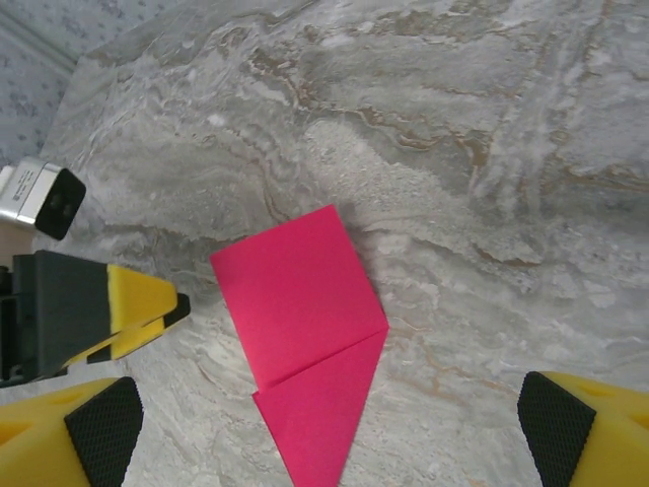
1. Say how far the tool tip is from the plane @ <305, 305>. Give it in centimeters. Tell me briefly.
17.4 centimetres.
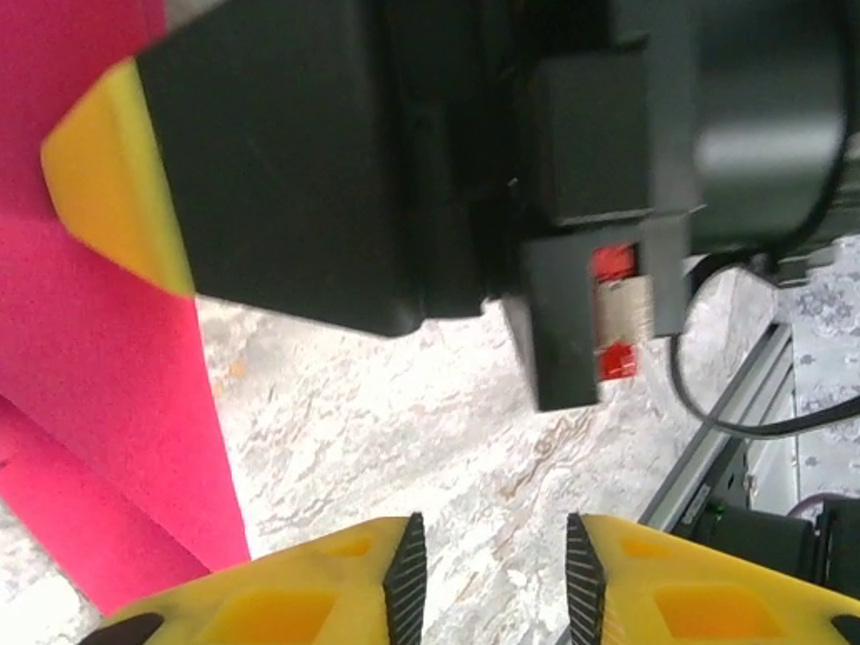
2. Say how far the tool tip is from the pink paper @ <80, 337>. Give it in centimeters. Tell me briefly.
8.9 centimetres.
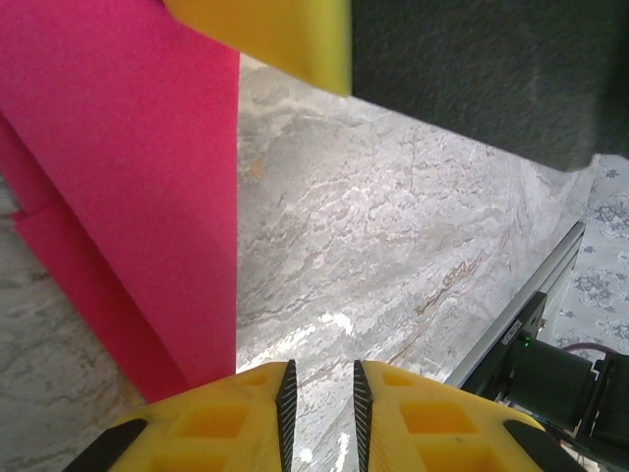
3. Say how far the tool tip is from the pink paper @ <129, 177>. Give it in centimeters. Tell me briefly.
6.3 centimetres.
